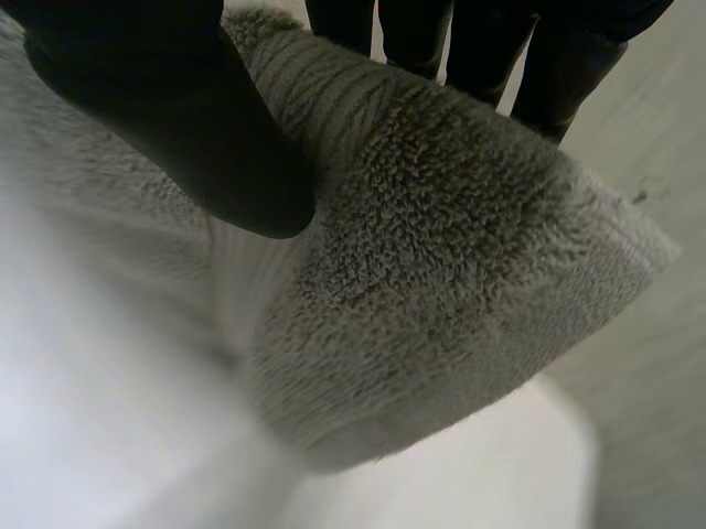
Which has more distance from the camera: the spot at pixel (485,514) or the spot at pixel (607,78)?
The spot at pixel (607,78)
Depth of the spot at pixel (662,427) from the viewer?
61.2 cm
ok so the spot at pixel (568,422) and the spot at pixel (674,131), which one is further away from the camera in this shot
The spot at pixel (568,422)
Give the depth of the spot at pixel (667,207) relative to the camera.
55.1 cm
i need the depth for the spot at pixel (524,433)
57.4 cm
